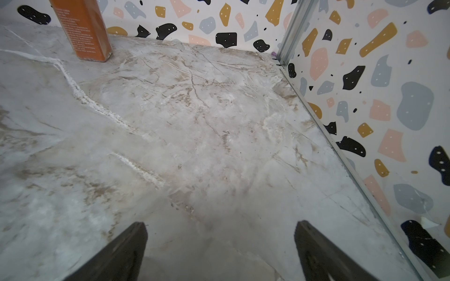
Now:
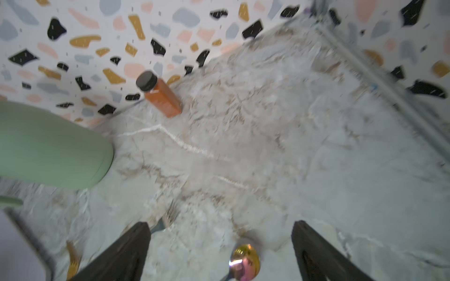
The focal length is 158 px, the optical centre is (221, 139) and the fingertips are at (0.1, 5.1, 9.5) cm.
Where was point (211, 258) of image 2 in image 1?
out of view
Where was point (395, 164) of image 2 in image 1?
[338, 198]
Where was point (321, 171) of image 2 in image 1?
[267, 188]
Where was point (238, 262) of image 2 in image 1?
out of view
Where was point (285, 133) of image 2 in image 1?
[235, 133]
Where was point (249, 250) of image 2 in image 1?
out of view
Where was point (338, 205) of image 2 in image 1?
[281, 237]
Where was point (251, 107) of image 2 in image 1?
[203, 94]
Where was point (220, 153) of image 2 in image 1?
[139, 126]
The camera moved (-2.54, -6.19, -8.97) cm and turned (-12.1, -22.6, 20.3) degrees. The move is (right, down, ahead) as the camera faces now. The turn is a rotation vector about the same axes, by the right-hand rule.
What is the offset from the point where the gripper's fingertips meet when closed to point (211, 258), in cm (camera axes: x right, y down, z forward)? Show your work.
Match in image 1: out of view, so can't triangulate
Estimated depth: about 24.3 cm
Right of the camera: about -1.6 cm
Down from the camera: about 17.1 cm
Offset = (right, down, depth) - fingertips = (-1.6, 17.1, 24.3) - (0.1, 5.1, 9.5) = (-1.7, 12.0, 14.8) cm
Between the fingers? no
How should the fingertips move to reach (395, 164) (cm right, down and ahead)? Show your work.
Match in image 1: (338, 198)
Lens distortion: small
With the camera's turn undone = (338, 198) rotated by (12.1, 22.6, -20.3) degrees = (493, 104)
Parallax in x = 493 - 395 = 98 px
Pixels from centre = 493 - 221 = 272 px
Depth = (focal length * move right - pixels from centre * move ahead) / parallax = (158 * (-2.54) - 272 * (-8.97)) / 98 = (-401.32 - (-2439.84)) / 98 = 2038.52 / 98 = 20.8 cm
Right of the camera: about 23.1 cm
Down from the camera: about 3.0 cm
Offset = (right, down, depth) - fingertips = (23.1, 3.0, 20.8) - (0.1, 5.1, 9.5) = (23.0, -2.1, 11.3) cm
Between the fingers? no
